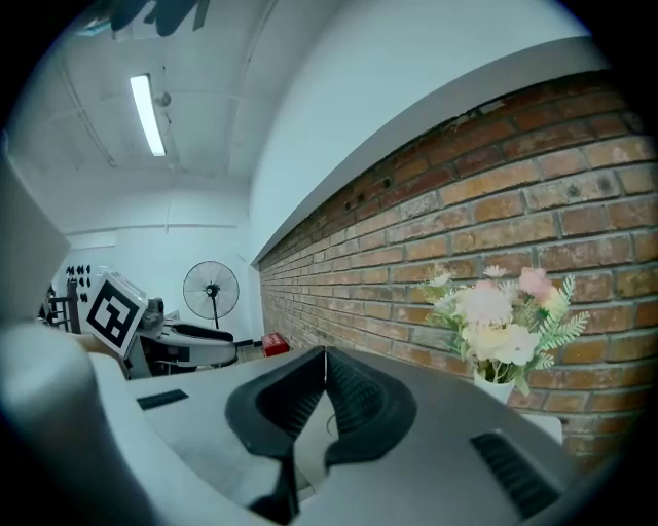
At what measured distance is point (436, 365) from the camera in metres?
0.313

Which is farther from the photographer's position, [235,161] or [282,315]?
[235,161]

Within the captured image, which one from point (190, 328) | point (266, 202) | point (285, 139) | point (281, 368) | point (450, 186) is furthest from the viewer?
point (266, 202)

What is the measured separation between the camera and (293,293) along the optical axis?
112.1 centimetres

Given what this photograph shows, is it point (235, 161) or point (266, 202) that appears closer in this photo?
point (266, 202)

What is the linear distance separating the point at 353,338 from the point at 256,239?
1.594 metres

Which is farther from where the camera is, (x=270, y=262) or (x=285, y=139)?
(x=270, y=262)

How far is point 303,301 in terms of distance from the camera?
965 mm

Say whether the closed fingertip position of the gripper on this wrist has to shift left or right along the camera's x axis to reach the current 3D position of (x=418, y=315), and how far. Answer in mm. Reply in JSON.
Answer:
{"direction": "right", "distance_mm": 245}

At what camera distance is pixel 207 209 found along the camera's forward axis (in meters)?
2.138

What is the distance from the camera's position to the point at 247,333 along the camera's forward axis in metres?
2.363

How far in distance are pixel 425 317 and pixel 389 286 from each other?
0.138 meters

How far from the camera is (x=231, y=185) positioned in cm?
236.4

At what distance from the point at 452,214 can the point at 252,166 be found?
3.066 m

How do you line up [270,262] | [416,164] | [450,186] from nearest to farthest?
[450,186], [416,164], [270,262]

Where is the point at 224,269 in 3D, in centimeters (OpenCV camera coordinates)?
(-145.1, 1.3, 193.0)

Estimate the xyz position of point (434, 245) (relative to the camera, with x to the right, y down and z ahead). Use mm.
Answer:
(256, -58, 332)

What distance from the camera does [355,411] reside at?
0.068 metres

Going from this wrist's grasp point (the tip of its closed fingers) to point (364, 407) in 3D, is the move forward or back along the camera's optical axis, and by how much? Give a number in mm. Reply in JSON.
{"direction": "back", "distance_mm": 44}

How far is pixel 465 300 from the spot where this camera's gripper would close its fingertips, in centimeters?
18.0

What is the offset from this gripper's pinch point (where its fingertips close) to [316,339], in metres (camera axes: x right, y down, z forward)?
(-0.065, 0.355, 0.739)

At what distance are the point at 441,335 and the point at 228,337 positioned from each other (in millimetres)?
450

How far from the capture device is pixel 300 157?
633 millimetres

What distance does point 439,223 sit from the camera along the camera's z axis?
12.51 inches

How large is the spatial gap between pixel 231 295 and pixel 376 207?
2.202m

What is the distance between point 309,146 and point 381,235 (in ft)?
1.617

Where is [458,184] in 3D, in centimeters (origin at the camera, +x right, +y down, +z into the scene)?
(29.5, -19.3, 26.8)
